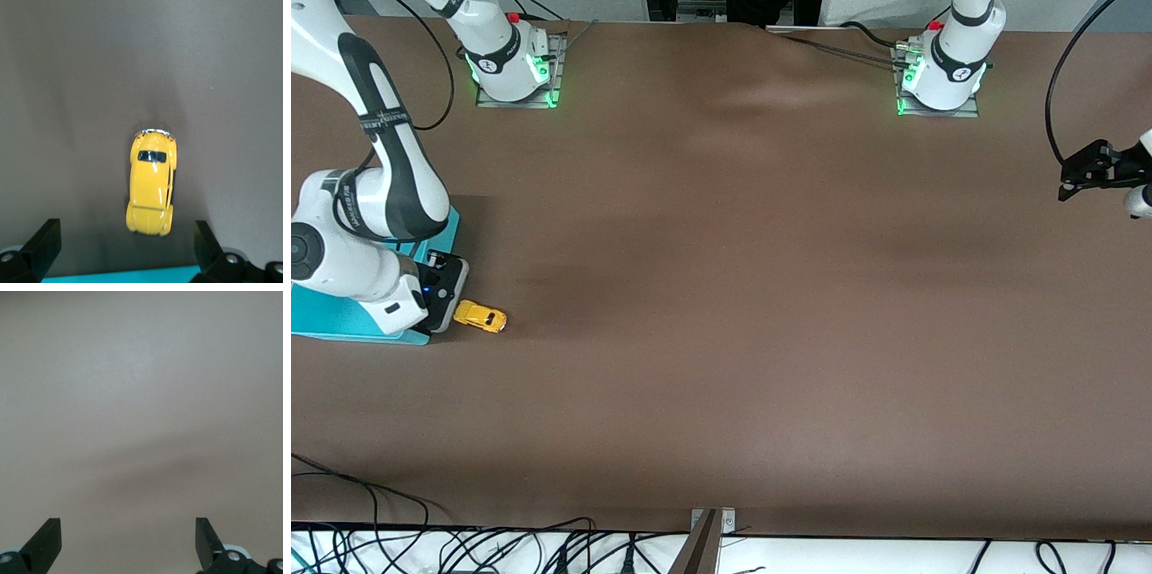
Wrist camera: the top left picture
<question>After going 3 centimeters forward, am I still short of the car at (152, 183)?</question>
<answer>Yes.</answer>
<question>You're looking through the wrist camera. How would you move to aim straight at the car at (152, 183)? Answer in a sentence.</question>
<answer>To aim the arm at the car at (152, 183), jog it 1.9 centimeters right and 1.7 centimeters up.</answer>
